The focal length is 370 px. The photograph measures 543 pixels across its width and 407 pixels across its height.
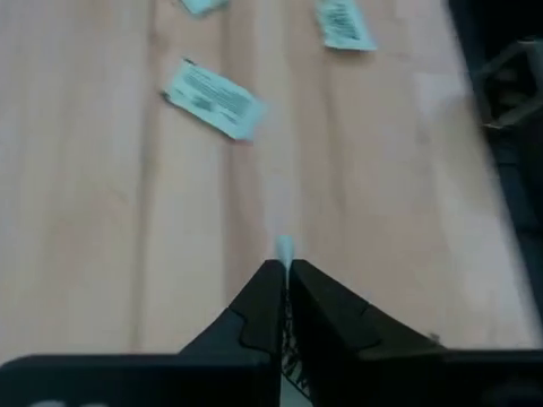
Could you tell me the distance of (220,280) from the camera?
0.198m

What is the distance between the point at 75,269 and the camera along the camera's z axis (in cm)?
18.4

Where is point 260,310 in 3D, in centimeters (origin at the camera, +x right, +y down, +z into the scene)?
(-0.2, 2.1, 7.2)

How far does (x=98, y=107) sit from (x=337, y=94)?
0.508 feet

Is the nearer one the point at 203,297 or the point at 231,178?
the point at 203,297

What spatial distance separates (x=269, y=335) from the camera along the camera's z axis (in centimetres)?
6.3

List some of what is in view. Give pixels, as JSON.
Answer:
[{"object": "sachet", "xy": [283, 247]}]

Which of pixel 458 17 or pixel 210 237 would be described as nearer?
pixel 210 237

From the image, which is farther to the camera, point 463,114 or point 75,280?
point 463,114

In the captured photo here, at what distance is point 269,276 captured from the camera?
0.092m

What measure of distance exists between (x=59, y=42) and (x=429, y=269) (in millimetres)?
270

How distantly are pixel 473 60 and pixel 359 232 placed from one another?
0.571 feet

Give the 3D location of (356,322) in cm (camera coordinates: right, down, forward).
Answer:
(1.5, 2.2, 6.7)

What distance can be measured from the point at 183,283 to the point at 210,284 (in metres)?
0.015

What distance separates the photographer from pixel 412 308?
0.707 feet

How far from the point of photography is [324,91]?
25.2 cm

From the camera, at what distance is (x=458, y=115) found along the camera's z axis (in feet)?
0.880

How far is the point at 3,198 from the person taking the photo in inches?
7.39
